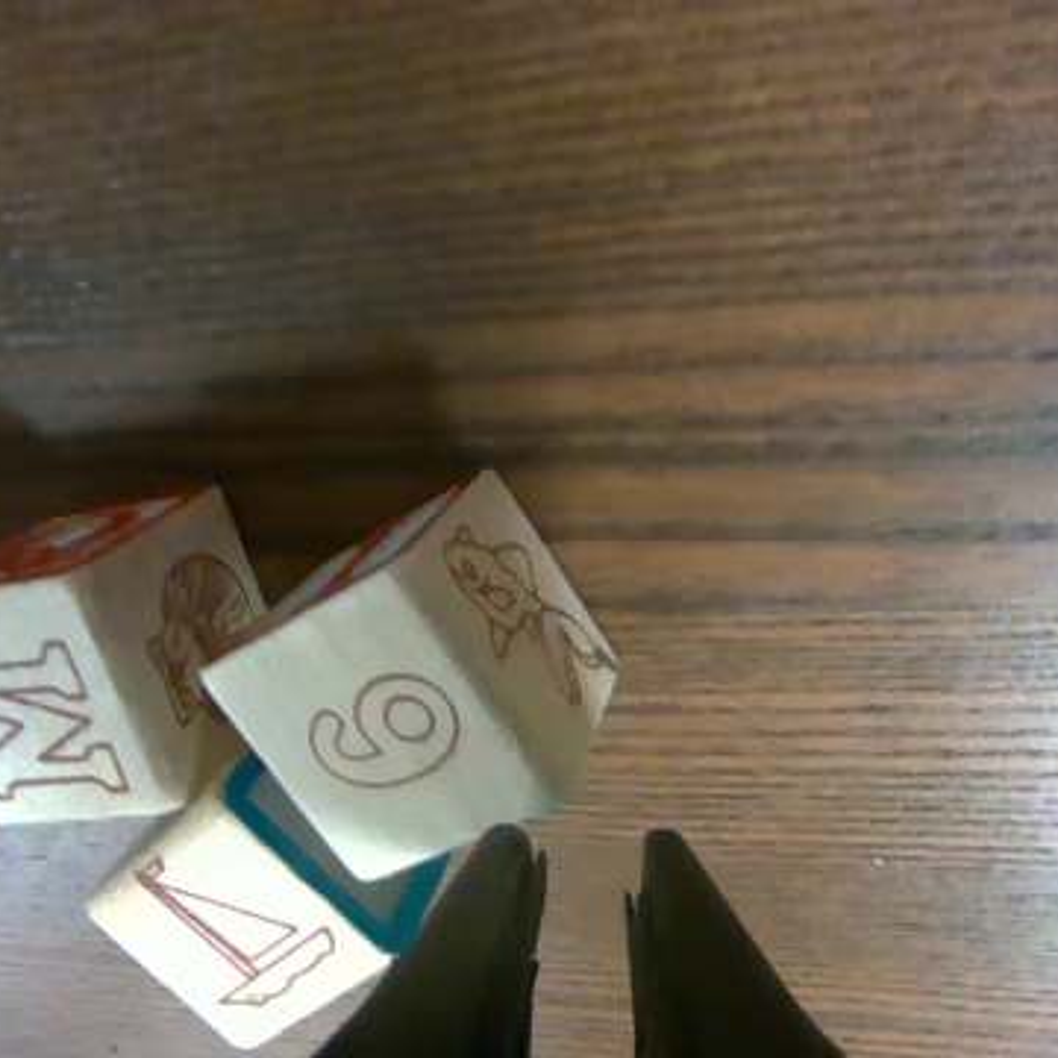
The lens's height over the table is 0.107 m.
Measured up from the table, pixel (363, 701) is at 0.032 m.
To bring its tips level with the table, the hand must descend 0.033 m.
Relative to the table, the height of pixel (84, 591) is 0.029 m.
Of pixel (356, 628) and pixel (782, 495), pixel (782, 495) is lower.
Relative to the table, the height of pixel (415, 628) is 0.031 m.
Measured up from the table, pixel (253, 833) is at 0.030 m.
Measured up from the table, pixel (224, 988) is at 0.030 m.
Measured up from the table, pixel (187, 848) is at 0.030 m.
